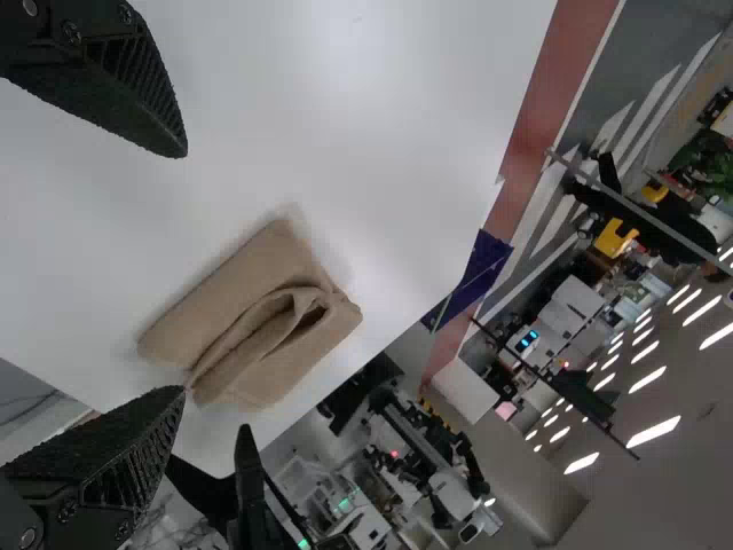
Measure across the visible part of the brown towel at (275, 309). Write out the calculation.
True span ≈ 18.2 cm
Edges: (190, 384), (323, 269)
Apparent span = √((323 − 190)² + (384 − 269)²) = 176 px
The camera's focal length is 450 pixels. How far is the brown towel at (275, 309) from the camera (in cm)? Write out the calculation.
Depth = focal length × true span / apparent span = 450 × 18.2 / 176 = 46.5 cm
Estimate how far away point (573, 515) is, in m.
5.93
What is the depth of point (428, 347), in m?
5.15
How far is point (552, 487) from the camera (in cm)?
618.5
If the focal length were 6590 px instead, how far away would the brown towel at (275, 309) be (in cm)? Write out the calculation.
Depth = focal length × true span / apparent span = 6590 × 18.2 / 176 = 681.5 cm
